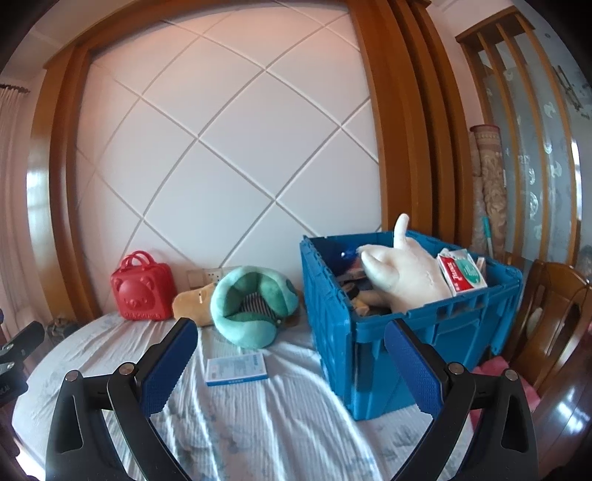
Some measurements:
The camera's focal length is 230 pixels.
Prompt: From the camera's point of view, is point (228, 146) more than 200 cm away? Write 1 for yes and 0 for no.
Response: 0

Prompt: Could you estimate how far point (334, 332) is from the camera?
Response: 30.8 cm

Prompt: Let me know the depth of point (218, 80).
Response: 74.5 cm

